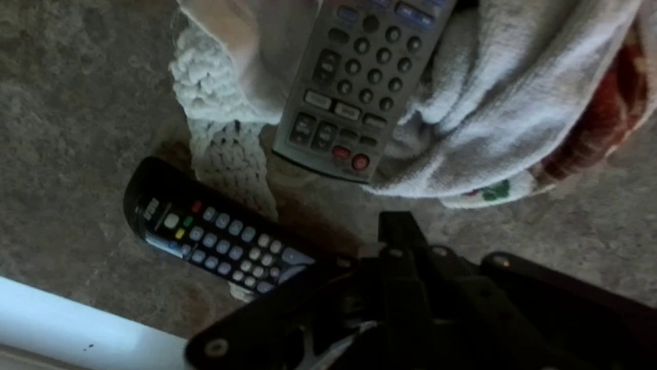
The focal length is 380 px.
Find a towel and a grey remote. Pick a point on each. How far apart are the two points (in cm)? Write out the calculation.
Towel: pixel (513, 103), depth ≈ 16.1 cm
Grey remote: pixel (354, 92), depth ≈ 15.3 cm
Offset in the image plane ≈ 6.8 cm
Depth offset = 16.1 - 15.3 = 0.8 cm
Distance = √(offset in the image plane² + depth offset²) = √(6.8² + 0.8²) = 6.8 cm
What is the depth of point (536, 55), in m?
0.153
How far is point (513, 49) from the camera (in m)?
0.149
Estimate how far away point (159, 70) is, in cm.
20.7
